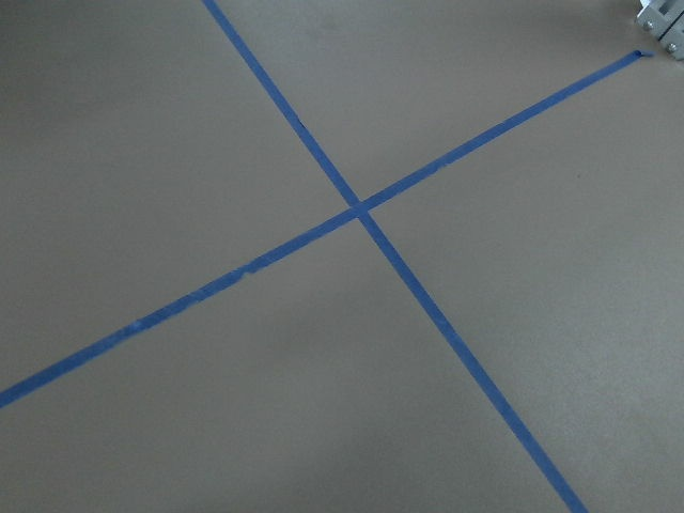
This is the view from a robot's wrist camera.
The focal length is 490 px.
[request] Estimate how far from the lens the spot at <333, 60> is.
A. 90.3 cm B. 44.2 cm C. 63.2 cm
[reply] B. 44.2 cm
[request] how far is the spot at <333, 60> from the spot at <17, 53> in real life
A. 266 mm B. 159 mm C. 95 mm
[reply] A. 266 mm
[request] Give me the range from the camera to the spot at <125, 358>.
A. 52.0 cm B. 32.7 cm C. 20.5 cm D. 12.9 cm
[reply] B. 32.7 cm
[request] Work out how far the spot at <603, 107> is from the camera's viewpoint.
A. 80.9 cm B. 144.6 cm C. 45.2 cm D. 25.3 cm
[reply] C. 45.2 cm
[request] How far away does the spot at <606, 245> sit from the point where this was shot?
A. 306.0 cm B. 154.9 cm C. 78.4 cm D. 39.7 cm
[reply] D. 39.7 cm
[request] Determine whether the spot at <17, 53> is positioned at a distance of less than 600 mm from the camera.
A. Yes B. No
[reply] A. Yes
